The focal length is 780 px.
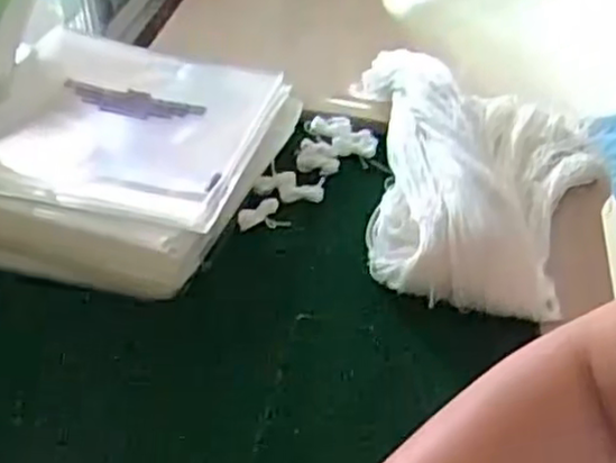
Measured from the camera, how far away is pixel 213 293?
1.767 feet

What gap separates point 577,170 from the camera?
60.9cm

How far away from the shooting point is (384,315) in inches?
20.51

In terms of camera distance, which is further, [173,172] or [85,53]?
[85,53]

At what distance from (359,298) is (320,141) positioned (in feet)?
0.592

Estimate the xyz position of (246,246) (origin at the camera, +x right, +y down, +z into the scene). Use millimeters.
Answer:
(-44, 11, 572)

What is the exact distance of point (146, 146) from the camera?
0.596 meters

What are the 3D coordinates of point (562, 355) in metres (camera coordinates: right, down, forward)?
(0.126, 0.061, 0.375)

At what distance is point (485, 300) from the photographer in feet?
1.682

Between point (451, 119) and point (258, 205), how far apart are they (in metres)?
0.158

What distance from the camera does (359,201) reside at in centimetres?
61.2

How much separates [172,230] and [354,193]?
0.161 m

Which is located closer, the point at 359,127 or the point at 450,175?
the point at 450,175

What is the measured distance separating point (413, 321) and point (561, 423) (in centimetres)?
17.2

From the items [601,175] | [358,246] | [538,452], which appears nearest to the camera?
[538,452]

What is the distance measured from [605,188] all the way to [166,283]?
36.6cm

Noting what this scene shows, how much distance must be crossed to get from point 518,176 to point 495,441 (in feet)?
0.950

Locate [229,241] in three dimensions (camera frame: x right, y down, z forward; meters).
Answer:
(-0.056, 0.007, 0.572)

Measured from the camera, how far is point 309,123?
2.220 ft

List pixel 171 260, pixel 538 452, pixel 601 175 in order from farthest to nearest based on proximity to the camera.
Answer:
pixel 601 175, pixel 171 260, pixel 538 452

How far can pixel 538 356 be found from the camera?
38.7cm

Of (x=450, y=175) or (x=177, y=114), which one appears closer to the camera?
(x=450, y=175)

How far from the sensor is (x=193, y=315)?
528 millimetres
